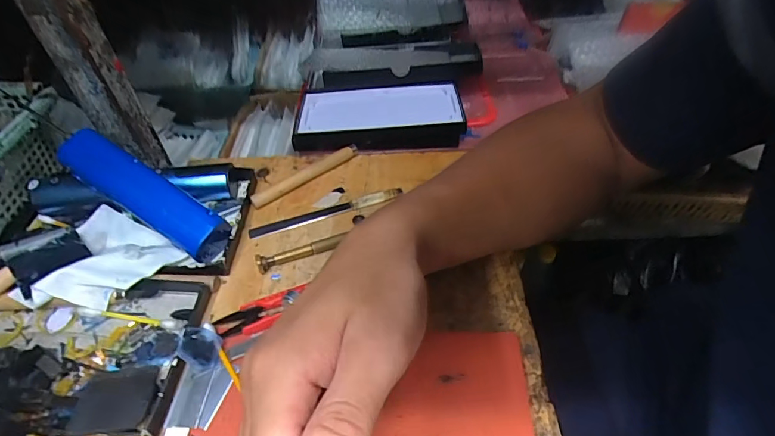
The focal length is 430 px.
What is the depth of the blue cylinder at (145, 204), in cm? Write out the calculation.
Edge pixels: (66, 138), (224, 250)
Physical size ≈ 13.9 cm
Apparent size = √((224 - 66)² + (250 - 138)²) = 194 px
Distance = focal length · physical size / apparent size = 430 · 13.9 / 194 = 30.8 cm
